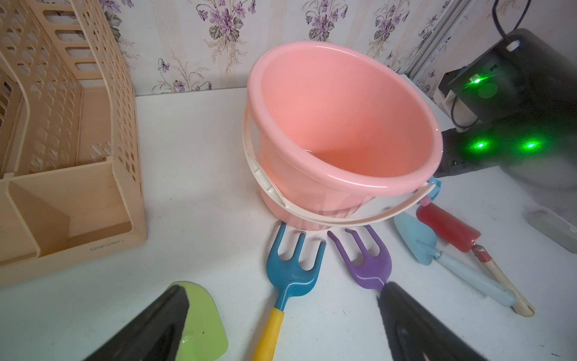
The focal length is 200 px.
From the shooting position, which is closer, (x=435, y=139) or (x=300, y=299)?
(x=435, y=139)

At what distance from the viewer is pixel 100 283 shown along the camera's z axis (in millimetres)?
239

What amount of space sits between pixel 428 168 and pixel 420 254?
0.729 feet

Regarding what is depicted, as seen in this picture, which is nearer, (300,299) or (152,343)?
(152,343)

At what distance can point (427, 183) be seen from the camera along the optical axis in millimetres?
192

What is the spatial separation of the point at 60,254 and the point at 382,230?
1.421ft

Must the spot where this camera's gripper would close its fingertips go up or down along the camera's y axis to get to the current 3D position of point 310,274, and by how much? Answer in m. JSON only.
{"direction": "down", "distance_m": 0.070}

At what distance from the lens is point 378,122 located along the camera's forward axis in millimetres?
294

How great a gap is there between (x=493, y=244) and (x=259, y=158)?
1.579 ft

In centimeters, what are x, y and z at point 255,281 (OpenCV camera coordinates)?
(-4.0, 13.0, 27.4)

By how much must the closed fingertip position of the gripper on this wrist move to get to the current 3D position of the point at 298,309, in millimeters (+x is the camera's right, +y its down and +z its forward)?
(18, 113, 173)

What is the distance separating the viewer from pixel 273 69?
0.233m

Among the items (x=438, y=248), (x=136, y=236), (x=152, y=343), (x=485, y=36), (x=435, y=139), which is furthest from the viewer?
(x=485, y=36)

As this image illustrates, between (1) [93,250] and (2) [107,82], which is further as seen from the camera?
(2) [107,82]

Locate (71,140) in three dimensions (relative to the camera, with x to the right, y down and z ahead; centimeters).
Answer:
(-32.1, -5.3, 30.4)

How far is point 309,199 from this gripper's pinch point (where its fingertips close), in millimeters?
134

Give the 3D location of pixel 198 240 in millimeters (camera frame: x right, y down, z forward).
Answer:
(-122, 82, 286)

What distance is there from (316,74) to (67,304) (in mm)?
397

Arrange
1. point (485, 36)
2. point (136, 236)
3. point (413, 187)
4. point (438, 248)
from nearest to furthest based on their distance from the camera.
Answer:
point (413, 187), point (136, 236), point (438, 248), point (485, 36)

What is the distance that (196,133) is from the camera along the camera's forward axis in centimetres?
38.2

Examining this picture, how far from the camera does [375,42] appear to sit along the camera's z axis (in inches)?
23.29

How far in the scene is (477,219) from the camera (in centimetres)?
41.8

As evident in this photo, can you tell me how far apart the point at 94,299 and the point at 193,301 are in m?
0.108

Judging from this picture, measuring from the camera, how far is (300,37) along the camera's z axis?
476mm

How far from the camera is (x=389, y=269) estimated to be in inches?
11.89

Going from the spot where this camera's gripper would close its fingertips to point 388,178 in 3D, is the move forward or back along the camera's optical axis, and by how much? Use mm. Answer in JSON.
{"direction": "forward", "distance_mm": 75}

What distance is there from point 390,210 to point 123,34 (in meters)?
0.490
